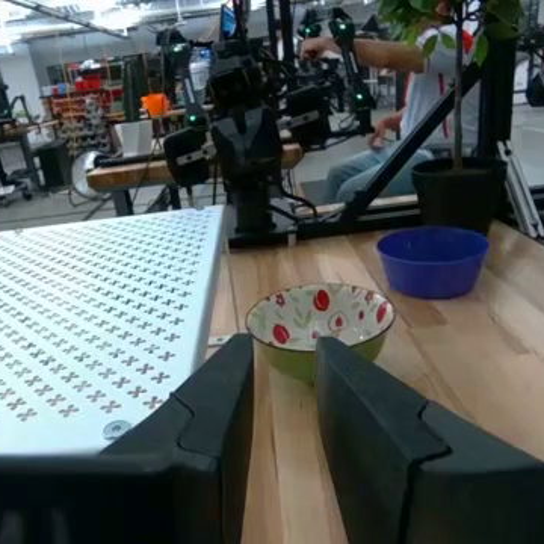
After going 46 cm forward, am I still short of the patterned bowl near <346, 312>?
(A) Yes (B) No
B
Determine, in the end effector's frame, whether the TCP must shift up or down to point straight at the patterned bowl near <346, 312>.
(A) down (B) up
A
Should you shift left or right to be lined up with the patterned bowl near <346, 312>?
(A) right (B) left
A
